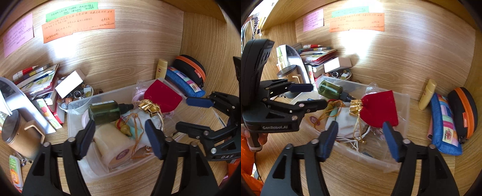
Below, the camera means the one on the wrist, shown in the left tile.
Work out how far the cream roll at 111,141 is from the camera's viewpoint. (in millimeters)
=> Around 130 millimeters.
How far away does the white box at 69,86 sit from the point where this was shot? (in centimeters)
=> Around 19.5 centimeters.
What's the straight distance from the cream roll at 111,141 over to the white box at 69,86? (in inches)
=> Around 6.2 inches.
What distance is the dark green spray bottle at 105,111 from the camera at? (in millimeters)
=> Around 157 millimeters.
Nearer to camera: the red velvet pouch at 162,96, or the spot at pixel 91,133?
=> The spot at pixel 91,133.
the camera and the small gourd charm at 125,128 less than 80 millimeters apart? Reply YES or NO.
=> NO.
